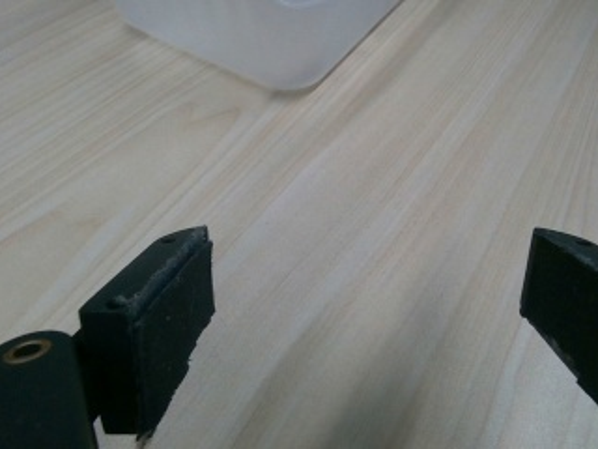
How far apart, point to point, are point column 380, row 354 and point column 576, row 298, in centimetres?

7.1 cm

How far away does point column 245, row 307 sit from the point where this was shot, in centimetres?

14.6 cm

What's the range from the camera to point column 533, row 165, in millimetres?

177 mm

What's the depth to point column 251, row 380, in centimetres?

13.2 cm

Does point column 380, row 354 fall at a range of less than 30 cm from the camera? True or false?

True

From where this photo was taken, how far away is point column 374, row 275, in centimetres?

15.0 cm

